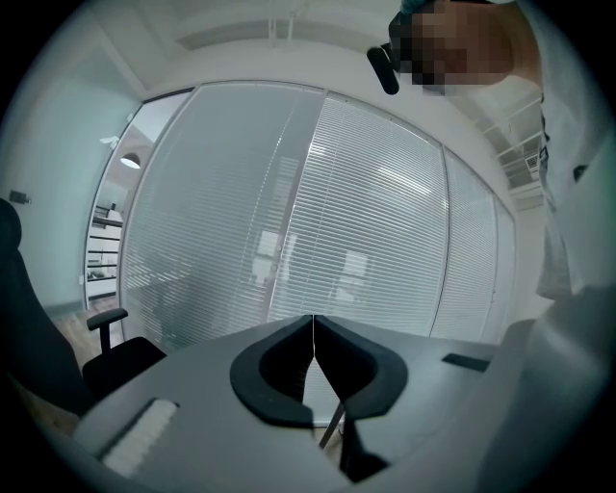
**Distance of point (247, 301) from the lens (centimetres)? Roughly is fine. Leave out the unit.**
65

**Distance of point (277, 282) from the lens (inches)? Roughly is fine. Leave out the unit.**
26

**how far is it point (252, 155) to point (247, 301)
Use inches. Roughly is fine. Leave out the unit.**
30

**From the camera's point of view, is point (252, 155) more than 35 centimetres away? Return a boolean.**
true

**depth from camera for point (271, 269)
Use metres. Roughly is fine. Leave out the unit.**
0.67

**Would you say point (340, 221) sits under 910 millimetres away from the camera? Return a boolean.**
true

